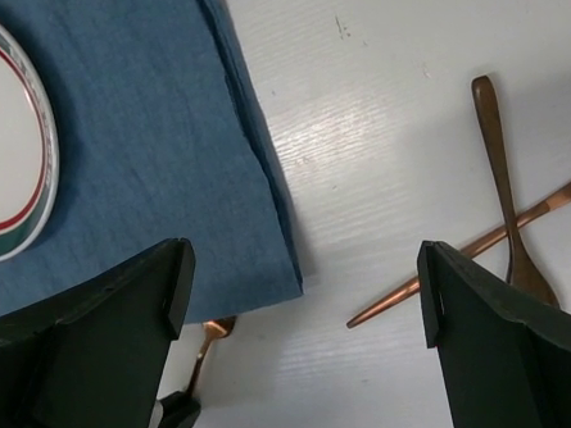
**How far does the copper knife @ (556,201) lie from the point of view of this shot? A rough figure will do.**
Approx. 10 inches.

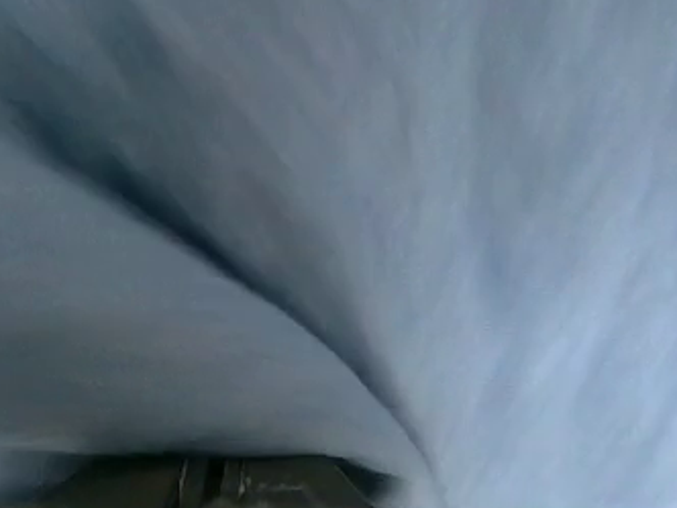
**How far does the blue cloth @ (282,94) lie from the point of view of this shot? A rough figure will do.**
Approx. 4 inches.

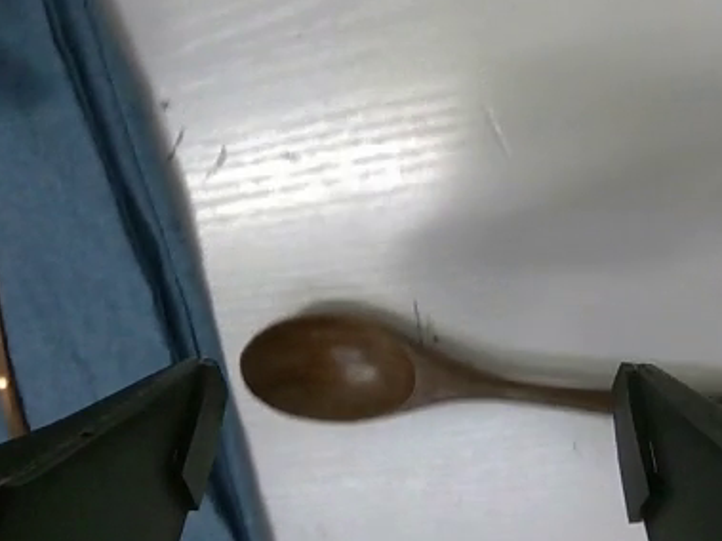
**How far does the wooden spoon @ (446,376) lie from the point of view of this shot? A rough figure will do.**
Approx. 8 inches.

